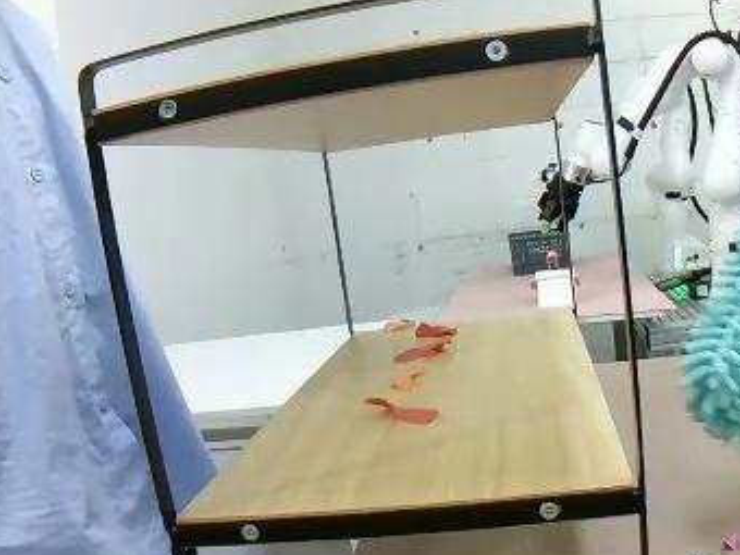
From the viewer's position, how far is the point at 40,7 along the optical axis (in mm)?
1761

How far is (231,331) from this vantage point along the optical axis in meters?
2.865

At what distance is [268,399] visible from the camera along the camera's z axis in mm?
1182

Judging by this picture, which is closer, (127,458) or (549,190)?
(127,458)

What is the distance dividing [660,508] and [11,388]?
508mm

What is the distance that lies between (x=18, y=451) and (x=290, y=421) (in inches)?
7.64

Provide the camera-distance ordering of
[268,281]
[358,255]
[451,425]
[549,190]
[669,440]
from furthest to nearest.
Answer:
[358,255], [268,281], [549,190], [669,440], [451,425]

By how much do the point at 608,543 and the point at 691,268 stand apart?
2166mm

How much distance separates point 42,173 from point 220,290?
2.293 m

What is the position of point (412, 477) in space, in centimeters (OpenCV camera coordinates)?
(1.8, 8.8, 33.8)

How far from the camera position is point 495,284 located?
2482 millimetres

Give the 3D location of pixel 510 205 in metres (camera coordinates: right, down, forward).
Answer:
(0.640, -0.335, 3.577)

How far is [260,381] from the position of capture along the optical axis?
4.240ft

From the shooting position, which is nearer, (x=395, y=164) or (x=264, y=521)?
(x=264, y=521)

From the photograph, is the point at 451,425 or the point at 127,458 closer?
the point at 451,425

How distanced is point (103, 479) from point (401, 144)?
3.174 metres

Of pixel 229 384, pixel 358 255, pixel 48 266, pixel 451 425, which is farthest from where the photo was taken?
pixel 358 255

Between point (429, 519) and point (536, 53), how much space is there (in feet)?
0.609

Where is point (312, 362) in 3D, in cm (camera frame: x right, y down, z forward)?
(-10.2, 14.8, 138.1)

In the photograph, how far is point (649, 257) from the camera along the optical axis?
10.790 ft

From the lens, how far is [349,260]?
12.162ft

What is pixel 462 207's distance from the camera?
3.607m

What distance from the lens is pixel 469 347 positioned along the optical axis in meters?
0.581
